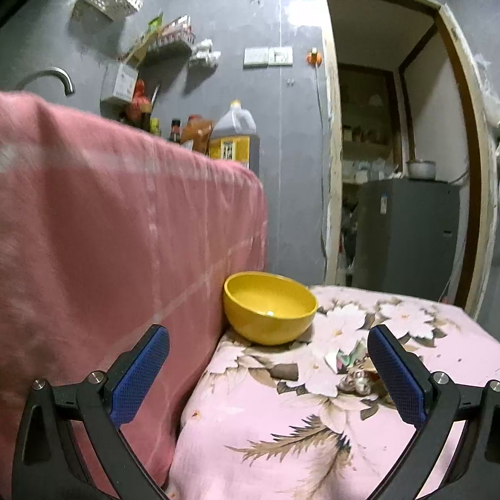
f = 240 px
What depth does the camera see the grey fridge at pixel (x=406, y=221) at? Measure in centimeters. It's about 101.4 centimeters away.
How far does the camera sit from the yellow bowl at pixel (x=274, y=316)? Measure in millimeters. I'd estimate 270 millimeters.
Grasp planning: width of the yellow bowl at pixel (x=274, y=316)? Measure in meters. About 0.117 meters.
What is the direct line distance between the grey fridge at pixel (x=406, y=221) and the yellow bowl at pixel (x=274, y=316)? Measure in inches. The distance is about 41.1 inches.
